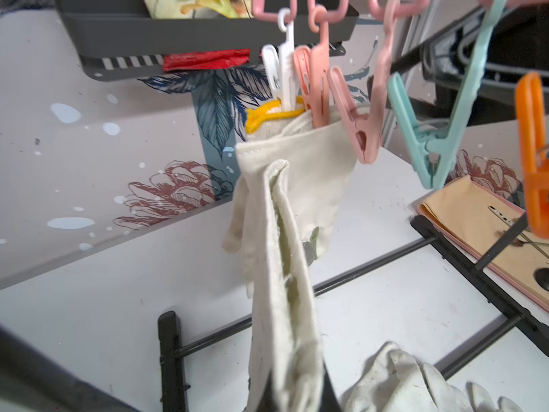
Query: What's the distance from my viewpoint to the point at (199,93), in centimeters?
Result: Roughly 49.3 centimeters
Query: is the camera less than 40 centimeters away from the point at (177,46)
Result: Yes
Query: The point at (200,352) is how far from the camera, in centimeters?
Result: Roughly 37.4 centimeters
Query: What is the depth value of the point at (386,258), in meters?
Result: Roughly 0.476 meters
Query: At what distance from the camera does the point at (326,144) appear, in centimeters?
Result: Roughly 18.2 centimeters
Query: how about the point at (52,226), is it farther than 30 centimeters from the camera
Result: Yes
